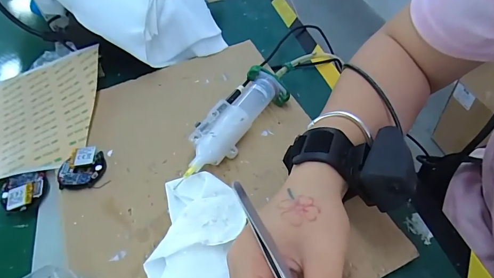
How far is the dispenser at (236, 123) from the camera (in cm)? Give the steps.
Opposite edges: (276, 76), (184, 177)
True size: about 13.5 cm
Size in the image = sqrt((276 - 184)^2 + (177 - 76)^2) = 137 px
Focal length: about 330 px
Depth = focal length * true size / size in the image = 330 * 13.5 / 137 = 32.5 cm
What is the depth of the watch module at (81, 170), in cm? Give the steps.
Opposite edges: (58, 169), (106, 169)
True size: about 4.5 cm
Size in the image = 106 - 58 = 48 px
Depth = focal length * true size / size in the image = 330 * 4.5 / 48 = 30.9 cm
